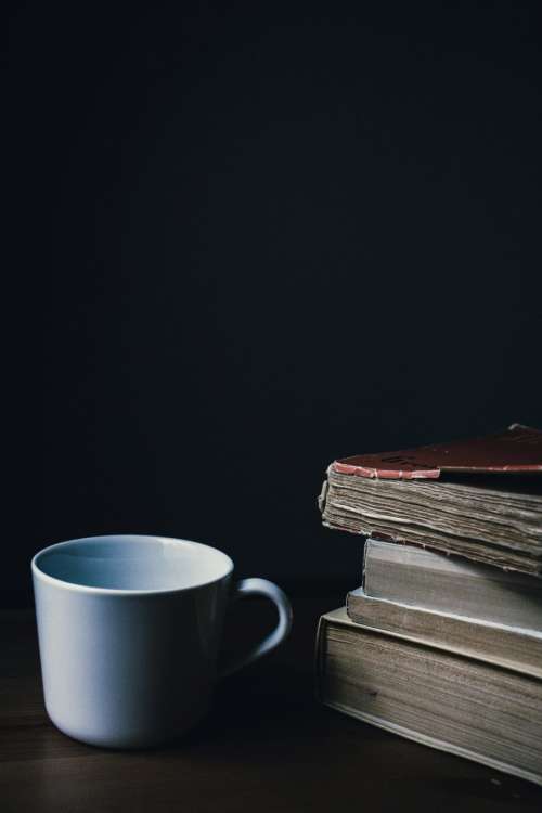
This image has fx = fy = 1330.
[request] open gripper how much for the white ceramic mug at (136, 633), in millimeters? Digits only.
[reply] 92
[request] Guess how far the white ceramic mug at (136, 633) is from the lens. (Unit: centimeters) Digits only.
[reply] 55.5
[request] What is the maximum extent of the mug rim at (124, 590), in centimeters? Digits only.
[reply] 8.5
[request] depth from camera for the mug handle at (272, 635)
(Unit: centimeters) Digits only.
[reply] 61.6
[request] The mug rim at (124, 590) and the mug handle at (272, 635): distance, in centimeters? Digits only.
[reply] 7.2
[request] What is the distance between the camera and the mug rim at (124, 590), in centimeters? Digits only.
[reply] 60.2
